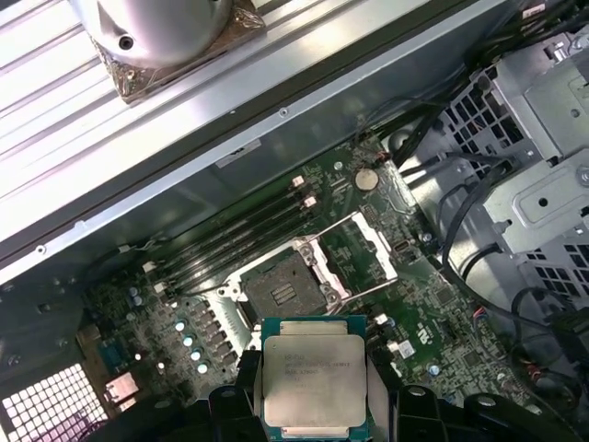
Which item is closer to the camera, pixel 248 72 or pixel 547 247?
pixel 547 247

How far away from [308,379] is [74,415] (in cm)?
20.0

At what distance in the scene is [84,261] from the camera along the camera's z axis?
0.848 feet

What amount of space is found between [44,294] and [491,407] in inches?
10.50

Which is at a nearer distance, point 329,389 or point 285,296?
point 329,389

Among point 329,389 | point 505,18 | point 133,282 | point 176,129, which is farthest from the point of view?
point 176,129

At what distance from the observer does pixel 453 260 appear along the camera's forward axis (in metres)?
0.33

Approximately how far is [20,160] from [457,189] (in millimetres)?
421

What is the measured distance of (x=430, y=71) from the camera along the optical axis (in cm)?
27.2

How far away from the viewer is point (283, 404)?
5.96 inches

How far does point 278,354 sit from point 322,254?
16.3 cm

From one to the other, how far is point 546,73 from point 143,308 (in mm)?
362

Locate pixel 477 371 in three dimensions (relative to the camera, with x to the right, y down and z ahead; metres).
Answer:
(0.160, 0.127, 0.313)

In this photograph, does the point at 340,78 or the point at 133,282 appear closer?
the point at 340,78

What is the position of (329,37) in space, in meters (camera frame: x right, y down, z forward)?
(0.036, -0.186, 0.360)

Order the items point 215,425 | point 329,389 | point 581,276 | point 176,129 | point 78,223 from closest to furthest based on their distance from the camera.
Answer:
point 215,425 → point 329,389 → point 78,223 → point 581,276 → point 176,129

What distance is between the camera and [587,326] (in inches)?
9.53

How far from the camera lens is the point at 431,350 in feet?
1.03

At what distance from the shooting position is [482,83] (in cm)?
26.1

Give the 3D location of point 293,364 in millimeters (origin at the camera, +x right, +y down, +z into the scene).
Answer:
(0, 58, 153)

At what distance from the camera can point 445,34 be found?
18.4 centimetres

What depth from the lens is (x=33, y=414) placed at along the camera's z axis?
22.5cm
